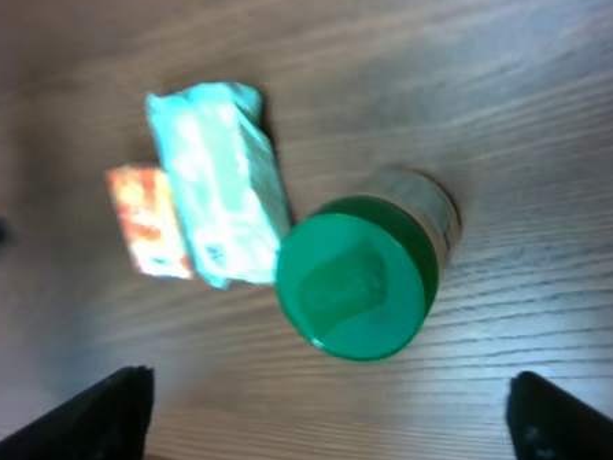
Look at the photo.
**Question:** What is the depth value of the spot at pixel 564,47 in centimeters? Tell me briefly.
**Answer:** Around 18.5 cm.

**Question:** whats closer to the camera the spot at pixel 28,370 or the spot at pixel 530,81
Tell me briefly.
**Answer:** Closer: the spot at pixel 530,81

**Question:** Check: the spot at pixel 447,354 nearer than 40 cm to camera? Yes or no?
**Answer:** Yes.

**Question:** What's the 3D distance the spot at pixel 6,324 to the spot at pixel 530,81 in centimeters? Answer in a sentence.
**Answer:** I'd say 53.5 cm.

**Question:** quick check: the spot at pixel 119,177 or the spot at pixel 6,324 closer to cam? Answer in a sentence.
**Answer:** That's the spot at pixel 119,177.

